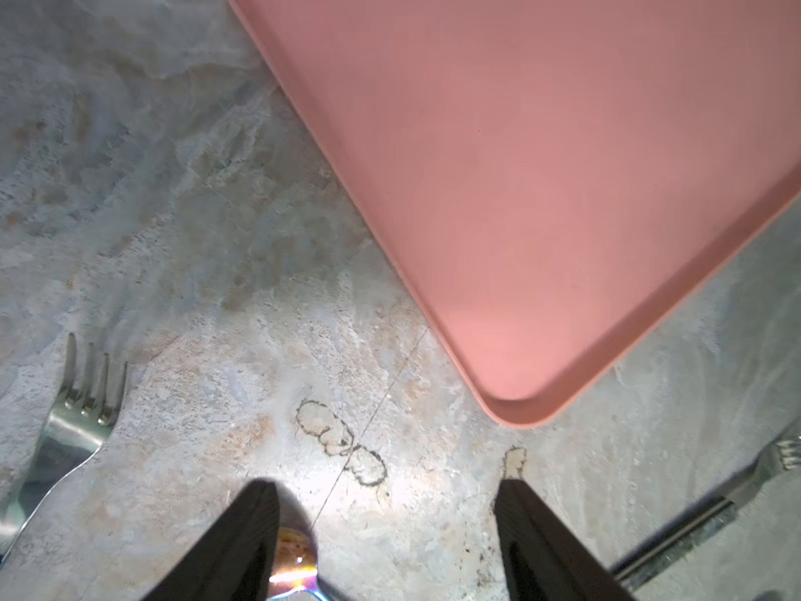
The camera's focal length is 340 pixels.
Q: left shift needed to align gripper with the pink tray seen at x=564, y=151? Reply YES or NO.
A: NO
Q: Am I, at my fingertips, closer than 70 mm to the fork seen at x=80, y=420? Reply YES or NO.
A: NO
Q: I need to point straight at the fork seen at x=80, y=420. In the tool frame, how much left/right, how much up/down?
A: The alignment correction needed for the fork seen at x=80, y=420 in the gripper's own frame is 134 mm left and 20 mm down.
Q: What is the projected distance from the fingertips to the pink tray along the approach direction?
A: Along where the gripper points, the separation between its tips and the pink tray is 137 mm.
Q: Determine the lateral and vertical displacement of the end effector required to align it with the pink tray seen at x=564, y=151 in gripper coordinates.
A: Aligning the claw with the pink tray seen at x=564, y=151 in the gripper's own frame takes 97 mm right and 75 mm up.
